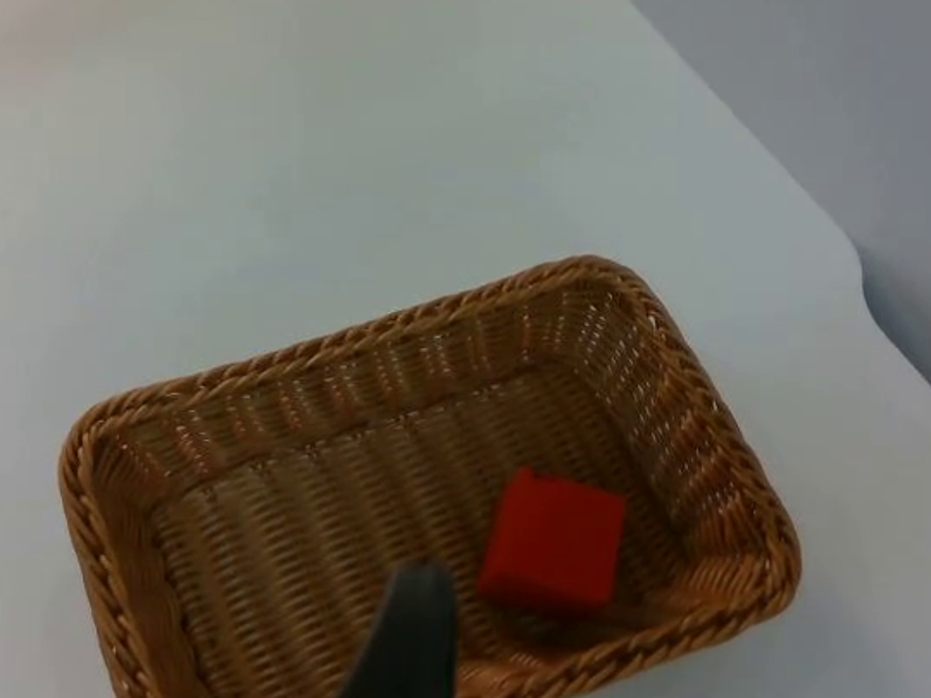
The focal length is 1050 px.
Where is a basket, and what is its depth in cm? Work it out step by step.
Position in the image: (368, 338)
Edge pixels: (97, 628), (739, 430)
Span in the image = √((739 - 97)² + (628 - 430)²) = 672 px
True span ≈ 29.6 cm
Depth = focal length · true span / span in the image = 1050 · 29.6 / 672 = 46.2 cm
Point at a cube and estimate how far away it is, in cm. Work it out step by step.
Position in the image: (547, 542)
Edge pixels: (539, 610), (574, 482)
Span in the image = √((574 - 539)² + (610 - 482)²) = 133 px
True span ≈ 5.9 cm
Depth = focal length · true span / span in the image = 1050 · 5.9 / 133 = 46.6 cm
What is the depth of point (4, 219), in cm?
57.1
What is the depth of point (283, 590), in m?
0.482
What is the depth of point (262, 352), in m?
0.552
